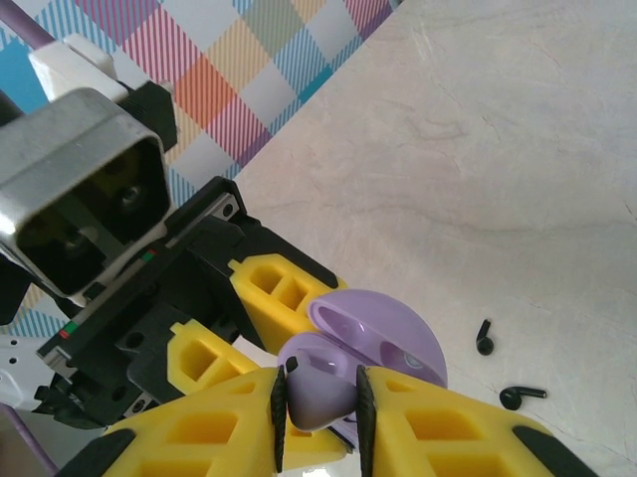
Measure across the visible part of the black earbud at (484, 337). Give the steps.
Physical span ≈ 3.1 cm
Edges: (484, 320), (484, 355)
Span in pixels = 355 − 320 = 35 px
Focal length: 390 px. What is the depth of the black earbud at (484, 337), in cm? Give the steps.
Distance = focal length × physical span ÷ span in pixels = 390 × 3.1 ÷ 35 = 34.5 cm
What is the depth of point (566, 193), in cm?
36.7
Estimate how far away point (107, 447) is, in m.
0.058
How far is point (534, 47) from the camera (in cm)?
48.4
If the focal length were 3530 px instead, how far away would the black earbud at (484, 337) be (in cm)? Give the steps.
Distance = focal length × physical span ÷ span in pixels = 3530 × 3.1 ÷ 35 = 312.7 cm
